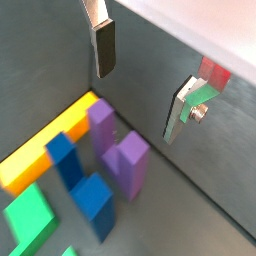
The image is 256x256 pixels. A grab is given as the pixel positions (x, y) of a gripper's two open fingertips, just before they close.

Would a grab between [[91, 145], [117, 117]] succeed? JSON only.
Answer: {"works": true}

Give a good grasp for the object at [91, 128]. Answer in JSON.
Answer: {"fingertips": [[92, 150], [120, 118]]}

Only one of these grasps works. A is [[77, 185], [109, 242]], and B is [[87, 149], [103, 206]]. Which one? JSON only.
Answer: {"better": "A", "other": "finger_hits_object"}

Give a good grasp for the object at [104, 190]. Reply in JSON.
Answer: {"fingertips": [[75, 230], [116, 187]]}

